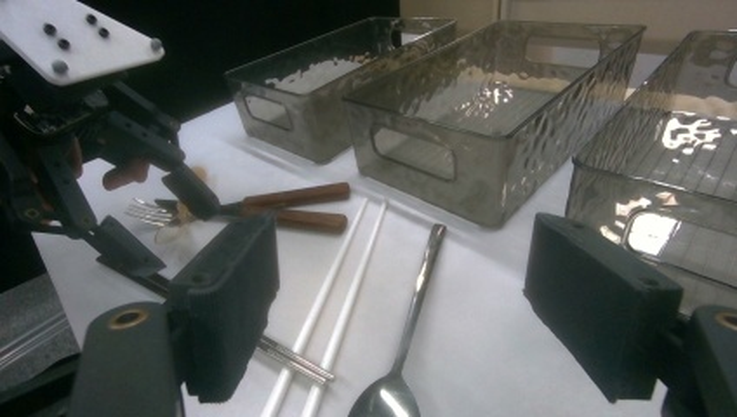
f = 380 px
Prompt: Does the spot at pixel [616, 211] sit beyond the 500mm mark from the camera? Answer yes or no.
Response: no

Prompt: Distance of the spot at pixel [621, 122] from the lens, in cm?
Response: It's about 24.8cm away.

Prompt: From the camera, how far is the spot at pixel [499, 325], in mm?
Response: 215mm from the camera.

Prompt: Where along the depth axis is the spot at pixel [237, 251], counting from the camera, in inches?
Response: Close to 3.2in.

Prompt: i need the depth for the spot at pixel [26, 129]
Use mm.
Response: 192mm, roughly.

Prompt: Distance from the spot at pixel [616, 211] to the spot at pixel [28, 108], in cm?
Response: My estimate is 30.9cm.

